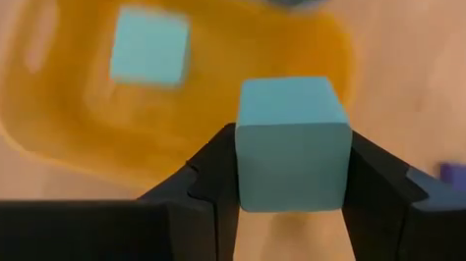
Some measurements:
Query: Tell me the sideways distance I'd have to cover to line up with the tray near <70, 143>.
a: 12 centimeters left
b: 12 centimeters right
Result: a
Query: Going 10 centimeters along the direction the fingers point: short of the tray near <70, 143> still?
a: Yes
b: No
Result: b
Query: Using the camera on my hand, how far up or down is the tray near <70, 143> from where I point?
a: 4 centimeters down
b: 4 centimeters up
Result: a
